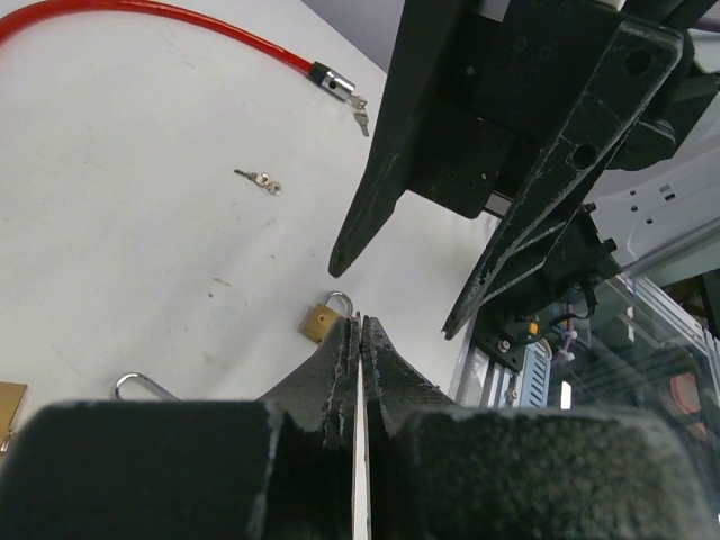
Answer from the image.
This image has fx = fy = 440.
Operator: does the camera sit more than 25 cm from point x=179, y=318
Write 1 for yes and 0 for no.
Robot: 1
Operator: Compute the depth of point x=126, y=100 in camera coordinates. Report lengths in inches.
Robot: 16.0 in, roughly.
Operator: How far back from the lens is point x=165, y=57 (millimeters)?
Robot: Maybe 459 mm.
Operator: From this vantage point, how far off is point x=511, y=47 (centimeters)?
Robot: Approximately 16.7 cm.
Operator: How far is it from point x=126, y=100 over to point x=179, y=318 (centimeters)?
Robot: Close to 22.4 cm.
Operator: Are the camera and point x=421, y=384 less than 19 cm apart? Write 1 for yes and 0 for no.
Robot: 1
